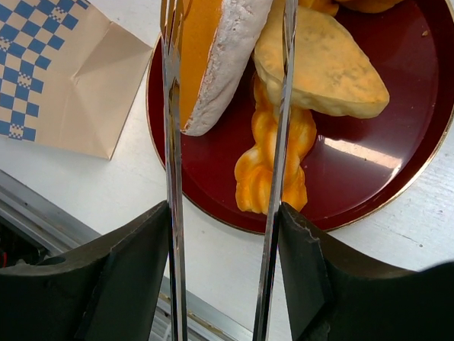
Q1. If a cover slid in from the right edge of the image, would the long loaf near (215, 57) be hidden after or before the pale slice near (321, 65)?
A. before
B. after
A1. B

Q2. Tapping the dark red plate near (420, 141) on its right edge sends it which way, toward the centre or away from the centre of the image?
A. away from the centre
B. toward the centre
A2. B

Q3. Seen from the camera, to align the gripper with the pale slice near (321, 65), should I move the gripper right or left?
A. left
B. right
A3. B

